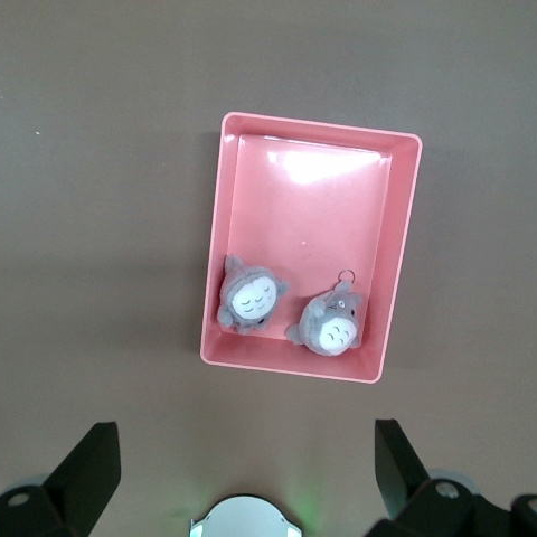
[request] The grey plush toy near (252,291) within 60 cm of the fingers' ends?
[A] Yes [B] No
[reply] [A] Yes
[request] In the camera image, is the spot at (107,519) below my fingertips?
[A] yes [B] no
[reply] [A] yes
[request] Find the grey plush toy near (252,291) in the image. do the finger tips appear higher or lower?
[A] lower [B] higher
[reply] [A] lower
